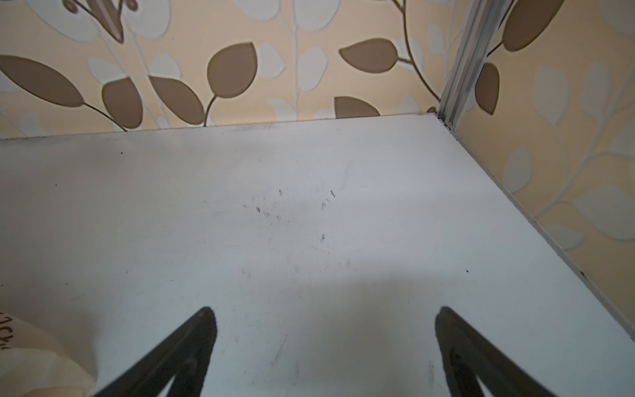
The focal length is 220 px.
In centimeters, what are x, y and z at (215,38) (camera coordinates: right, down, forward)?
(-17.9, -24.7, 37.7)

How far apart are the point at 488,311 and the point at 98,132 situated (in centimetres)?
66.6

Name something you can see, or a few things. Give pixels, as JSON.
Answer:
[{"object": "bag", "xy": [41, 360]}]

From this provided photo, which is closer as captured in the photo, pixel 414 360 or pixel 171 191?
pixel 414 360

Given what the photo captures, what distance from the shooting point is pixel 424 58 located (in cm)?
42.4

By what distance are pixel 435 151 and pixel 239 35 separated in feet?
1.241

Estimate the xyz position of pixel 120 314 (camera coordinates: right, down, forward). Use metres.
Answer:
(-0.181, 0.100, 0.201)

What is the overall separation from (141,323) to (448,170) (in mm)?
401

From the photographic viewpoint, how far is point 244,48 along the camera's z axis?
0.393 m

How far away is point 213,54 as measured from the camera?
390mm

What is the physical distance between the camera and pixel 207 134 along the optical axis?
41.9cm

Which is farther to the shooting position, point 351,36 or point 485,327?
point 351,36

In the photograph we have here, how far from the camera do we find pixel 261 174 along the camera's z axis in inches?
13.16

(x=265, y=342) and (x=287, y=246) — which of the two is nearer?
(x=265, y=342)

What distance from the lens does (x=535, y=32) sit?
270mm

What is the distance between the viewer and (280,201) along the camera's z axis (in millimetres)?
294

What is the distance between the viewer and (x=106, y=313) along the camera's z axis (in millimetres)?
202

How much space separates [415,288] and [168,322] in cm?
22.6
